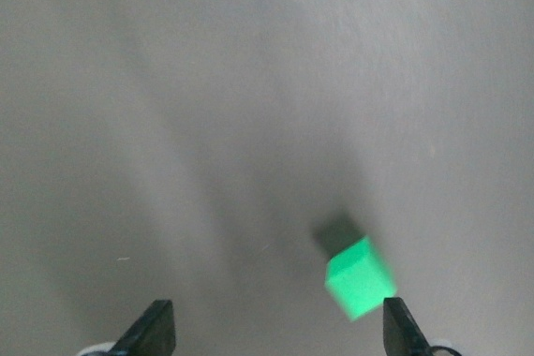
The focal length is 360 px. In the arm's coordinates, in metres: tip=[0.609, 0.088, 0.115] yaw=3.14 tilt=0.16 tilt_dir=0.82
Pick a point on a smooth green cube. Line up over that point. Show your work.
Smooth green cube: at (359, 282)
Spot straight below the gripper: (306, 233)
Error right in the picture ≈ 0.040 m
Error up in the picture ≈ -0.027 m
Picture right, in the arm's axes = (cos(yaw), sin(yaw)) = (cos(3.14), sin(3.14)) = (-1.000, 0.002)
Picture up, in the arm's axes = (-sin(yaw), cos(yaw)) = (-0.002, -1.000)
Move = error right * picture right + error up * picture up = 0.040 * (-1.000, 0.002) + (-0.027) * (-0.002, -1.000) = (-0.040, 0.027) m
Goal = tip + move = (0.609, 0.088) + (-0.040, 0.027) = (0.569, 0.115) m
Length of the move = sqrt((-0.040)^2 + 0.027^2) = 0.048 m
Lined up already (within 0.02 m)? 0.048 >= 0.02, so no
